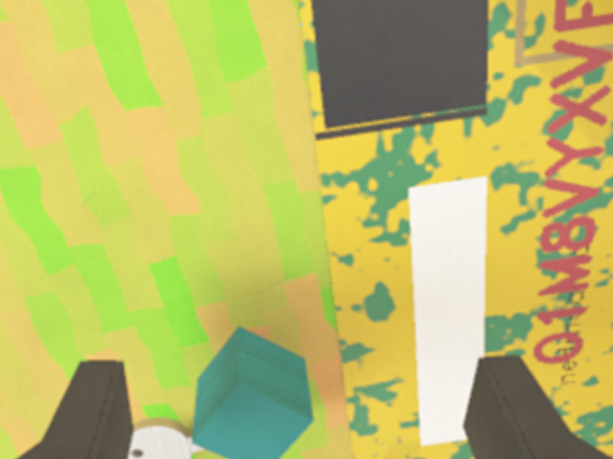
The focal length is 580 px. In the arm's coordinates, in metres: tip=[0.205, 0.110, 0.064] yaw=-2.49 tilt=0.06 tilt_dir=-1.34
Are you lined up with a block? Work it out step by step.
Block: at (252, 402)
Going straight down, the gripper lands at: (290, 315)
Gap right in the image ≈ -0.011 m
Gap up in the image ≈ -0.008 m
Image right, in the arm's axes = (cos(yaw), sin(yaw)) = (cos(-2.49), sin(-2.49)) = (-0.795, -0.606)
Image up, in the arm's axes = (-sin(yaw), cos(yaw)) = (0.606, -0.795)
Move = gap right × image right + gap up × image up = -0.011 × (-0.795, -0.606) + (-0.008) × (0.606, -0.795) = (0.004, 0.013) m
New position = tip + move = (0.205, 0.110) + (0.004, 0.013) = (0.209, 0.123) m
Distance to move = √(0.004² + 0.013²) = 0.014 m
Lined up (within 0.02 m)? 0.014 < 0.02, so yes
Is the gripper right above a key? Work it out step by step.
Key: at (160, 445)
Going straight down, the gripper lands at: (290, 315)
Gap right in the image ≈ -0.039 m
Gap up in the image ≈ -0.046 m
Image right, in the arm's axes = (cos(yaw), sin(yaw)) = (cos(-2.49), sin(-2.49)) = (-0.795, -0.606)
Image up, in the arm's axes = (-sin(yaw), cos(yaw)) = (0.606, -0.795)
Move = gap right × image right + gap up × image up = -0.039 × (-0.795, -0.606) + (-0.046) × (0.606, -0.795) = (0.003, 0.060) m
New position = tip + move = (0.205, 0.110) + (0.003, 0.060) = (0.208, 0.170) m
Distance to move = √(0.003² + 0.060²) = 0.060 m
Lined up (within 0.02 m)? 0.060 ≥ 0.02, so no
